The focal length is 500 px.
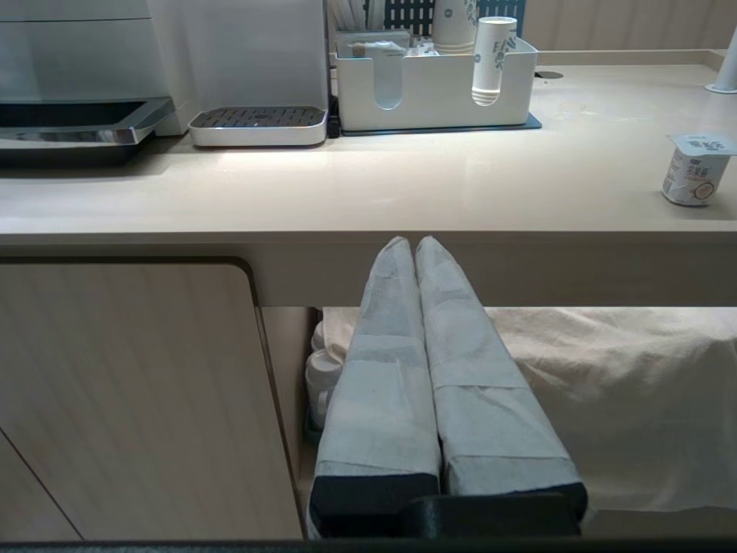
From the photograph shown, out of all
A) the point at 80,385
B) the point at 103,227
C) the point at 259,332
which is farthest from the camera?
the point at 80,385

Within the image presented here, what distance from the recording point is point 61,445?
725 millimetres

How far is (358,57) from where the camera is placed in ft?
2.205

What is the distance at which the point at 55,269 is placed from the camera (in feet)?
1.745

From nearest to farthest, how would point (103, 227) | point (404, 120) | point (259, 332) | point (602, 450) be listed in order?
point (103, 227), point (259, 332), point (404, 120), point (602, 450)

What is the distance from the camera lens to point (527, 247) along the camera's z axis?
1.662 ft

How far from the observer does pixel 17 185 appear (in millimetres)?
612

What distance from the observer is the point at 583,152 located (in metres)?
0.660

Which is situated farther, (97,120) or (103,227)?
(97,120)

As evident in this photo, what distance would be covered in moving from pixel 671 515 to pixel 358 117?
0.803 meters

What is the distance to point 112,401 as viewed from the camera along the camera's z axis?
660 millimetres

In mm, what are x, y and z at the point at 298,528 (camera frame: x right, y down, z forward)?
(-121, 428, 844)

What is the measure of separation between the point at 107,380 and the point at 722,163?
29.36 inches

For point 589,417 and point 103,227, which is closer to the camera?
point 103,227

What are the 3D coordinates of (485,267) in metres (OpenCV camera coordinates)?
(0.121, -0.009, 0.523)

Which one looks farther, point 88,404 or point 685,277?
point 88,404

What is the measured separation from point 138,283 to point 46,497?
20.80 inches

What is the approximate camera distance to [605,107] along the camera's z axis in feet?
2.682

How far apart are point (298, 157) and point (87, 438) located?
50.2cm

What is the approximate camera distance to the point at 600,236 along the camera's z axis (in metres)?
0.498

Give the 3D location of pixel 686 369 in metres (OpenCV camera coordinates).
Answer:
(0.488, 0.143, 0.762)

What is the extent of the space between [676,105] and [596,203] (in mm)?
427

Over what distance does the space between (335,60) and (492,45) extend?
0.717 feet
